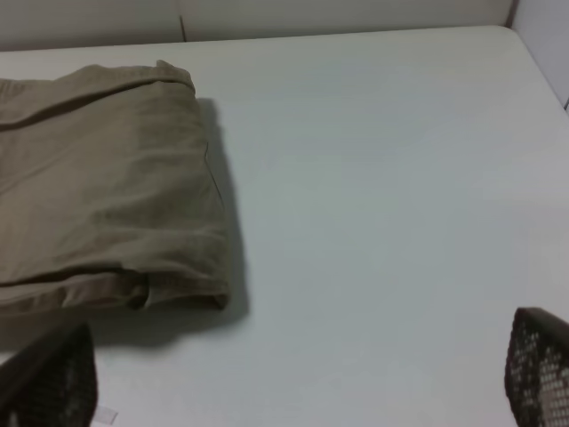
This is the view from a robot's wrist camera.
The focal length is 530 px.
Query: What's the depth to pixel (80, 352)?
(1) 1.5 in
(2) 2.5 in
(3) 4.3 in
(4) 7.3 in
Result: 3
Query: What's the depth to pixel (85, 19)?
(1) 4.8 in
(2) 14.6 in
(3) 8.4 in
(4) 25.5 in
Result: 4
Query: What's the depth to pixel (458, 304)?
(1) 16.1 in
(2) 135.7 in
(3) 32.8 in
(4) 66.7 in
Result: 1
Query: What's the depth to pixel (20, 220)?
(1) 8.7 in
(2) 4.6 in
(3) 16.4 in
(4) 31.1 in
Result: 3
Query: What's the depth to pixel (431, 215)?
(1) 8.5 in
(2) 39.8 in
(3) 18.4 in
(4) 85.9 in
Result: 3
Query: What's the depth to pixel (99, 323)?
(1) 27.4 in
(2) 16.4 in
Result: 2
